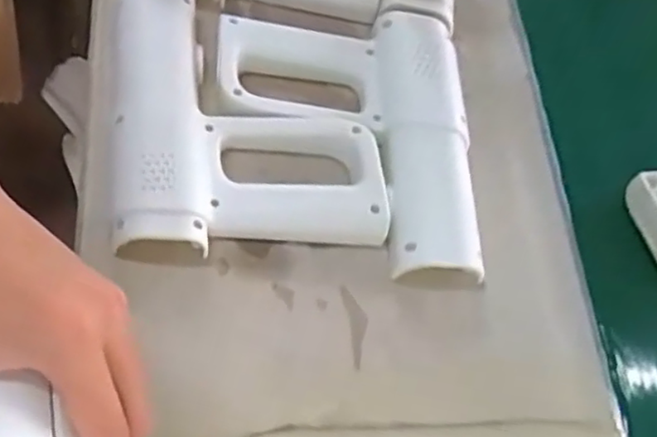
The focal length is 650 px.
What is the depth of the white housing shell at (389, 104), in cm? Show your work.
Endpoints: (396, 10), (396, 278)
True size ≈ 18.7 cm
Size in pixels = 278 − 10 = 268 px
Depth = focal length × true size ÷ size in pixels = 650 × 18.7 ÷ 268 = 45.4 cm
